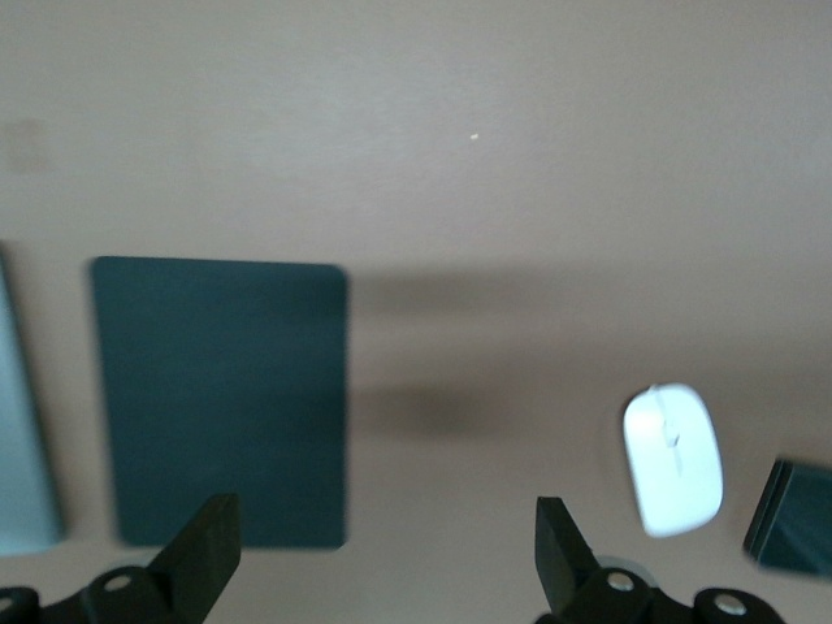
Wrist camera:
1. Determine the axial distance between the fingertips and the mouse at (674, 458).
approximately 7.0 in
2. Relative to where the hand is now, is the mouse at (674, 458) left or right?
right
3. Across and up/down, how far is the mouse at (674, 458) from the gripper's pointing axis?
right: 7.3 in, down: 2.0 in
